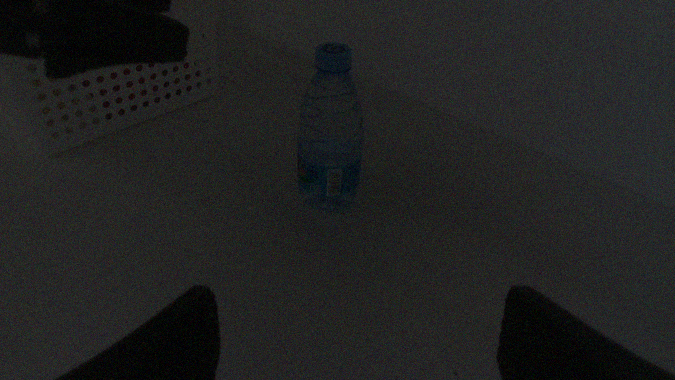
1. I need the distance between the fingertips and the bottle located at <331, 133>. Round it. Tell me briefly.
About 0.32 metres.
